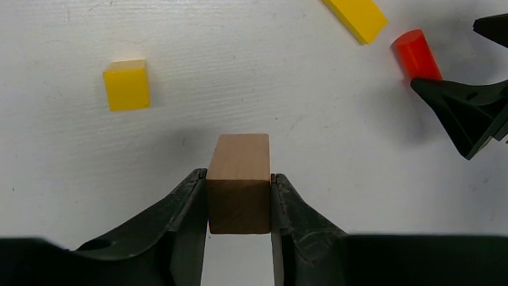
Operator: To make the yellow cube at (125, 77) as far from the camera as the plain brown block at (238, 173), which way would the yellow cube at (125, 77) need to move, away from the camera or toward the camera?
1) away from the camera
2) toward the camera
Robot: 2)
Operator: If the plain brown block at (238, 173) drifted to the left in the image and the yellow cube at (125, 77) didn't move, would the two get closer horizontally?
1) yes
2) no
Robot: 1)
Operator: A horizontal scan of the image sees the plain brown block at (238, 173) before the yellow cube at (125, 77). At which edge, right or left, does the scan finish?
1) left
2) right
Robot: 1)
